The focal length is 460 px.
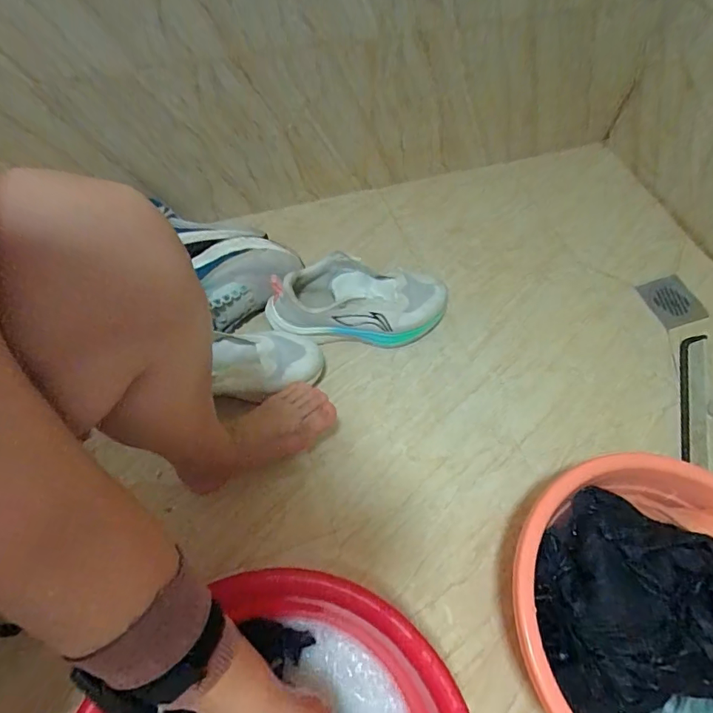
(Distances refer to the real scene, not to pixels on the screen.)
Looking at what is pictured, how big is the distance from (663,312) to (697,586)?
0.506 m

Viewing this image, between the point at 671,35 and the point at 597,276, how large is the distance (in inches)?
15.39

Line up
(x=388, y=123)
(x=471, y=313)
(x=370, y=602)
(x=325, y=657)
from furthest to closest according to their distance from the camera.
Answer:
(x=388, y=123), (x=471, y=313), (x=325, y=657), (x=370, y=602)

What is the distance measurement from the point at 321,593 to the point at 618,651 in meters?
0.299

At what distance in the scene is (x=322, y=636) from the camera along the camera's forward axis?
518 mm

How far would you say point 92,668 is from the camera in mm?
303

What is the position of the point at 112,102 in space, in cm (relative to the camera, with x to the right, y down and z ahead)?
(-33.8, -35.2, 63.8)

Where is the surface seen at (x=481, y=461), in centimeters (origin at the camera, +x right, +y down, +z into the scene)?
(17.7, 14.9, 65.4)

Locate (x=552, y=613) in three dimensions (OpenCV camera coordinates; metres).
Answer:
(0.203, 0.267, 0.478)

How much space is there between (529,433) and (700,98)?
0.655 metres

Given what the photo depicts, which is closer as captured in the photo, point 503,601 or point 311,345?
point 503,601

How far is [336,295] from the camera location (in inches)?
29.05

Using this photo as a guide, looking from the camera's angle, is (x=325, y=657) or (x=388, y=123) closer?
(x=325, y=657)

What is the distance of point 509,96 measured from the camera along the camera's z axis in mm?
844

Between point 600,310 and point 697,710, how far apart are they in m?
0.557

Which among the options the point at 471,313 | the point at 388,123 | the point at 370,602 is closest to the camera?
the point at 370,602

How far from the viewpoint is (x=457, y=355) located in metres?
0.739

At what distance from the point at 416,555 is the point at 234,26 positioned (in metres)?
0.725

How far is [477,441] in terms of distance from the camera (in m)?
0.667

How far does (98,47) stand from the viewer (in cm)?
57.1

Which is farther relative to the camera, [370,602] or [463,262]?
[463,262]

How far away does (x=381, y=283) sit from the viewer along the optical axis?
2.366ft

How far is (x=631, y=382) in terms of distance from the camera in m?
0.729
